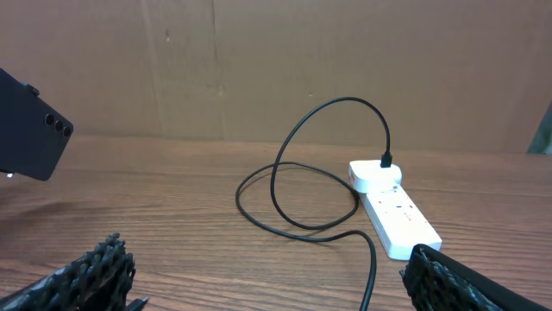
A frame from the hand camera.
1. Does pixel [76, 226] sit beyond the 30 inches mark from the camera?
No
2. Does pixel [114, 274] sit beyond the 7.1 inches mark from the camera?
No
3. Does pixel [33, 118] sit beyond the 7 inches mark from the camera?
Yes
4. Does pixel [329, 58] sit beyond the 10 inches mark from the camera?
Yes
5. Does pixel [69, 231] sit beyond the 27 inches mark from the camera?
No
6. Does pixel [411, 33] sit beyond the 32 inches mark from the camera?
No
